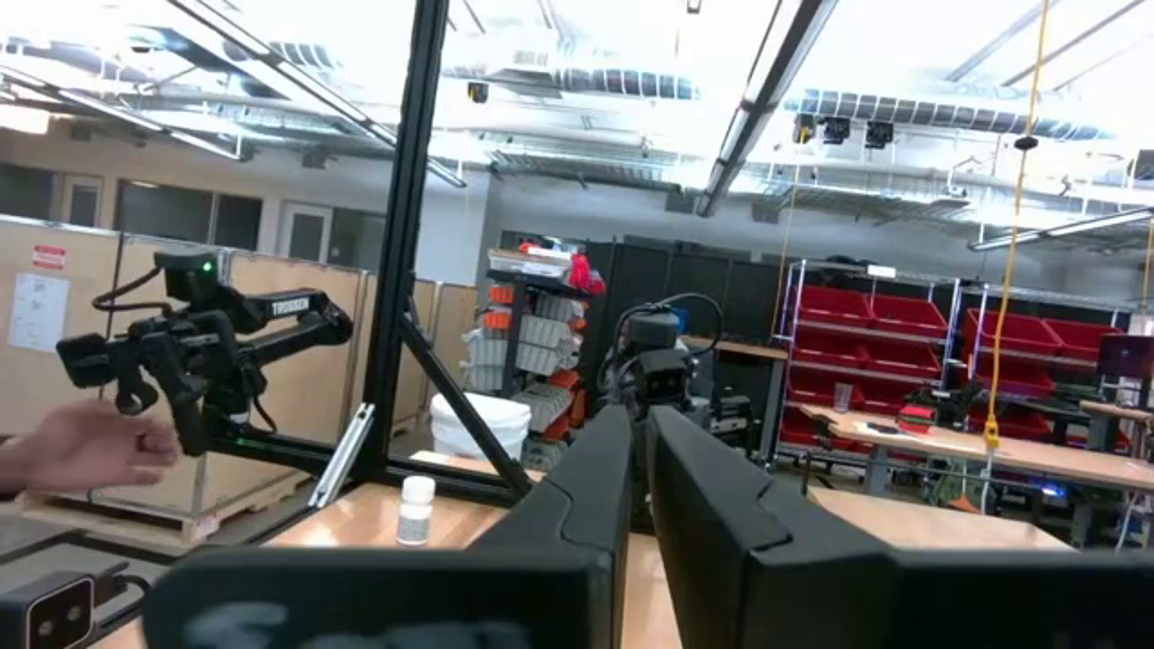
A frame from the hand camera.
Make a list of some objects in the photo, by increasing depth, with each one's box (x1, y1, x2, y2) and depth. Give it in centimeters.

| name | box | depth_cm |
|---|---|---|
| white pill bottle | [397, 476, 435, 546] | 62.2 |
| white paper sign | [9, 274, 70, 353] | 217.0 |
| wooden workbench | [801, 406, 1154, 492] | 235.1 |
| red storage bin | [970, 406, 1051, 442] | 350.1 |
| red storage bin | [974, 359, 1055, 398] | 387.4 |
| red storage bin | [963, 308, 1062, 355] | 391.7 |
| red storage bin | [786, 368, 864, 409] | 410.3 |
| red storage bin | [779, 407, 858, 451] | 411.2 |
| red storage bin | [793, 332, 869, 370] | 425.7 |
| red storage bin | [866, 343, 941, 380] | 427.1 |
| red storage bin | [801, 287, 876, 328] | 429.0 |
| metal shelving rack | [777, 260, 963, 388] | 432.4 |
| red storage bin | [871, 296, 948, 339] | 433.8 |

